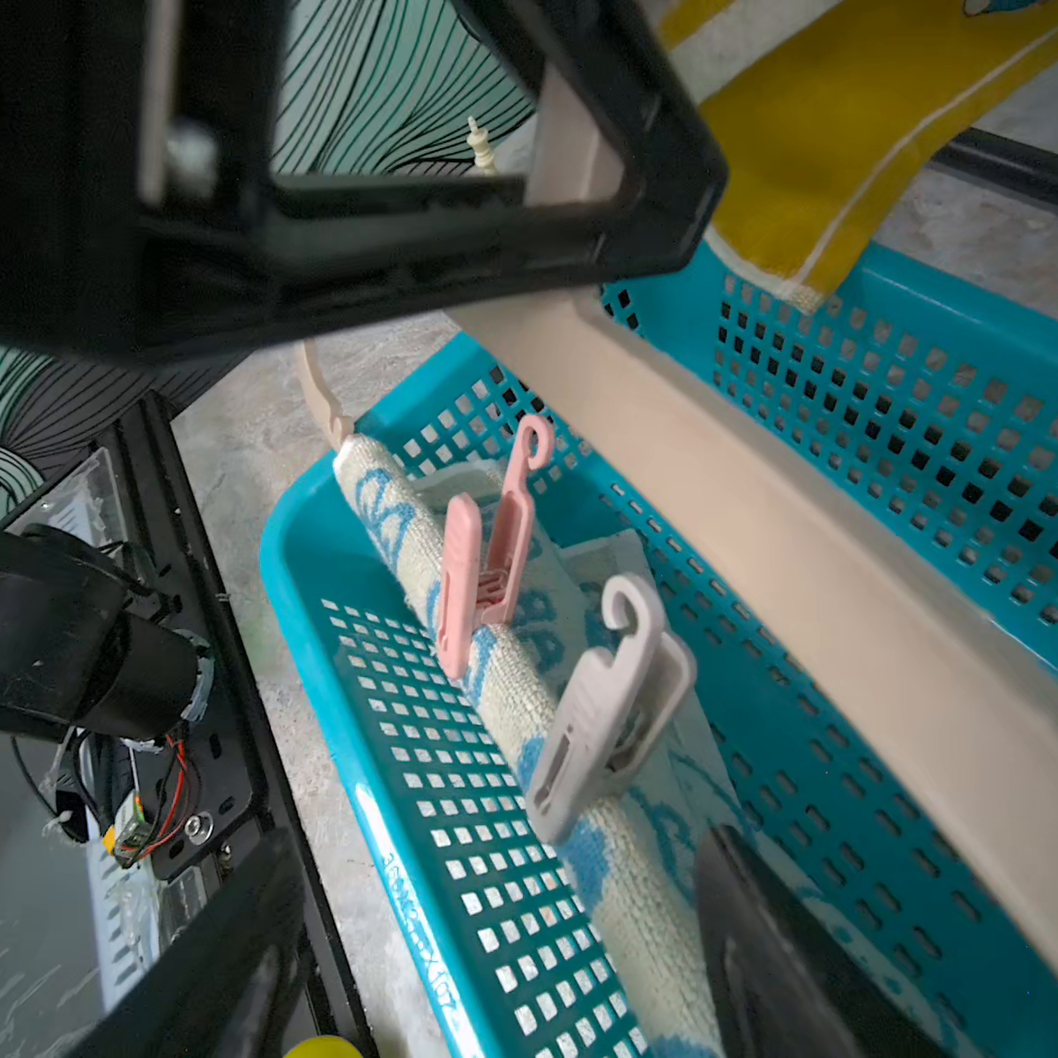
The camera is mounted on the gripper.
Prompt: Quick check: width of the white clothespin located at (628, 689)? (in cm) Just the number.
Response: 2.1

Prompt: Looking at this photo, what's the depth of the white clothespin located at (628, 689)? (in cm) Just the number.
Response: 11.0

Prompt: Looking at this photo, what's the depth of the pink clothespin located at (481, 585)? (in cm) Just the number.
Response: 15.8

